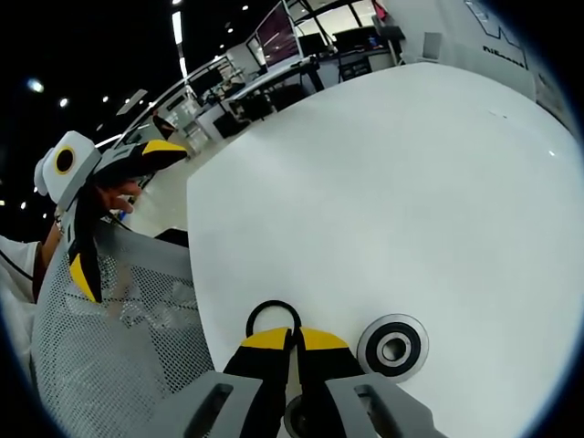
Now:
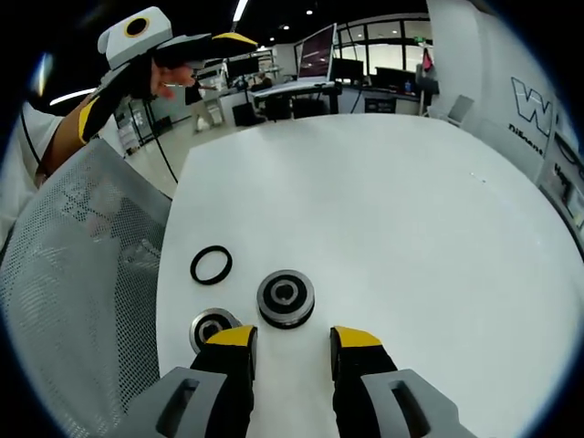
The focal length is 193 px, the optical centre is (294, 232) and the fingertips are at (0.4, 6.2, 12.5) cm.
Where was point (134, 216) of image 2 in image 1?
[152, 284]
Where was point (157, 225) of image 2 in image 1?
[182, 279]
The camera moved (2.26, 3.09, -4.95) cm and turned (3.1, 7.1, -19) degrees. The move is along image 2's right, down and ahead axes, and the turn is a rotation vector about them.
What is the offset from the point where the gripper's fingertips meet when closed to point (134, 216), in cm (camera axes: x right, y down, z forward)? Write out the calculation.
Same point in image 1: (152, 284)
Lens distortion: too large to triangulate
Depth by eye ~ 20.6 cm
Right of the camera ~ -22.9 cm
Down from the camera ~ -2.3 cm
Offset = (right, down, depth) - fingertips = (-22.9, -2.3, 20.6) - (0.4, 6.2, 12.5) = (-23.3, -8.5, 8.1) cm
Between the fingers? no
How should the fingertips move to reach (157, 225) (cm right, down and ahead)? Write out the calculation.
Same point in image 1: (182, 279)
Lens distortion: too large to triangulate
Depth by eye ~ 24.3 cm
Right of the camera ~ -21.1 cm
Down from the camera ~ -1.1 cm
Offset = (right, down, depth) - fingertips = (-21.1, -1.1, 24.3) - (0.4, 6.2, 12.5) = (-21.5, -7.3, 11.8) cm
Between the fingers? no
